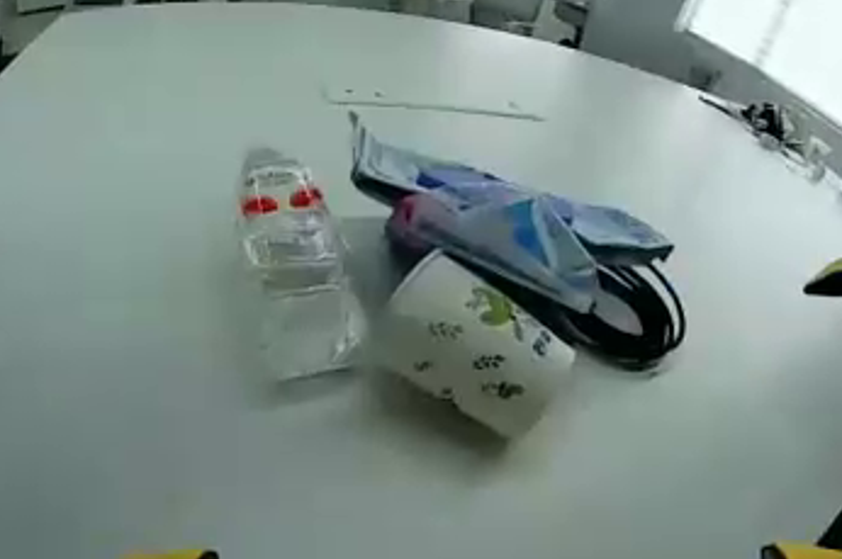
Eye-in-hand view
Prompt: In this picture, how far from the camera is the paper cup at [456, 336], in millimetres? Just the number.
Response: 215

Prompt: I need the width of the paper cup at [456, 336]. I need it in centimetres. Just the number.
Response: 5.2

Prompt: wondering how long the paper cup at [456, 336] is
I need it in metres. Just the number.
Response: 0.081

